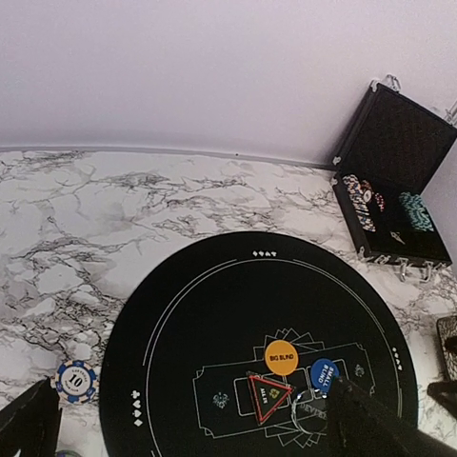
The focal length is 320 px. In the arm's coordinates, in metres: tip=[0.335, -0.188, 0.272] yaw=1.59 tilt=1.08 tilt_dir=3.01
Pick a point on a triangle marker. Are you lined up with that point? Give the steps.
Triangle marker: pixel (268, 392)
Where the gripper would land if lowered straight down: (129, 426)
Error right in the image: about 0.167 m
Error up in the image: about 0.041 m
Image right, in the arm's axes = (cos(yaw), sin(yaw)) = (cos(1.59), sin(1.59)) = (-0.019, 1.000)
Image up, in the arm's axes = (-sin(yaw), cos(yaw)) = (-1.000, -0.019)
Move = error right * image right + error up * image up = 0.167 * (-0.019, 1.000) + 0.041 * (-1.000, -0.019) = (-0.044, 0.166) m
Target = tip + move = (0.335, -0.188) + (-0.044, 0.166) = (0.291, -0.022) m
Distance to move = sqrt((-0.044)^2 + 0.166^2) = 0.172 m
Lined up (within 0.02 m)? 0.172 >= 0.02, so no
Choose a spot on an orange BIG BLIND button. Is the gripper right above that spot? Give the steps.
Orange BIG BLIND button: pixel (281, 354)
Where the gripper would land if lowered straight down: (129, 426)
Error right in the image: about 0.190 m
Error up in the image: about 0.090 m
Image right, in the arm's axes = (cos(yaw), sin(yaw)) = (cos(1.59), sin(1.59)) = (-0.019, 1.000)
Image up, in the arm's axes = (-sin(yaw), cos(yaw)) = (-1.000, -0.019)
Move = error right * image right + error up * image up = 0.190 * (-0.019, 1.000) + 0.090 * (-1.000, -0.019) = (-0.094, 0.188) m
Target = tip + move = (0.335, -0.188) + (-0.094, 0.188) = (0.241, 0.000) m
Distance to move = sqrt((-0.094)^2 + 0.188^2) = 0.210 m
Lined up (within 0.02 m)? 0.210 >= 0.02, so no
